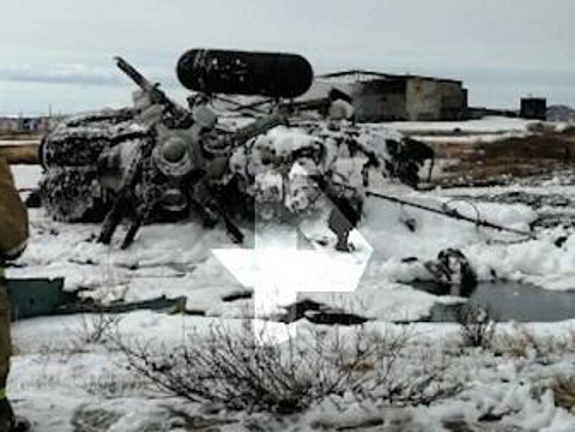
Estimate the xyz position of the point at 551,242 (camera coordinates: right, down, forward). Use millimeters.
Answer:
(3838, 384, 13058)

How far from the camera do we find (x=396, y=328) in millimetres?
8282

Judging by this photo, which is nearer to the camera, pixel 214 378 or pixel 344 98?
pixel 214 378

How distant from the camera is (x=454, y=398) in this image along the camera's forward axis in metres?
5.37

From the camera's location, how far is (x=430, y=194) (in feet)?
64.8

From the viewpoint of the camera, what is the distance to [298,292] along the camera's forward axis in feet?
34.9

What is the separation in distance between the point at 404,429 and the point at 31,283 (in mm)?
5485

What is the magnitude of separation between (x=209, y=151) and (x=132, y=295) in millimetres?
3752

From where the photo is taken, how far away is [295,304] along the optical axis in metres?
10.00

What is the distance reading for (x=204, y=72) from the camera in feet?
51.3

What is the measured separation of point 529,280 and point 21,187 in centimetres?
1486

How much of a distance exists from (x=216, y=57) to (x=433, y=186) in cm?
946

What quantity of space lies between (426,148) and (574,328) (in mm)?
9629

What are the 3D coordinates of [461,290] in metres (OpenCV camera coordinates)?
(2.20, 0.94, 11.40)

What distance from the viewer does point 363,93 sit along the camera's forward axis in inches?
2213

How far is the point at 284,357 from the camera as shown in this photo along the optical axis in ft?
21.3

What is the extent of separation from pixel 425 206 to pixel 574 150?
25.2 metres

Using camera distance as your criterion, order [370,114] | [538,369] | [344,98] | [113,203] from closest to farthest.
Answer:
[538,369]
[113,203]
[344,98]
[370,114]

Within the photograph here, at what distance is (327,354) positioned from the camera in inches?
264

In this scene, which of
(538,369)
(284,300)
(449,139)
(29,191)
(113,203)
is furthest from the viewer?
(449,139)

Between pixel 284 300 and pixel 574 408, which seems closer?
pixel 574 408

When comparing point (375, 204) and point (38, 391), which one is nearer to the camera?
point (38, 391)

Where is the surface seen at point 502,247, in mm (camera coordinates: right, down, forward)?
(3133, 461, 13141)
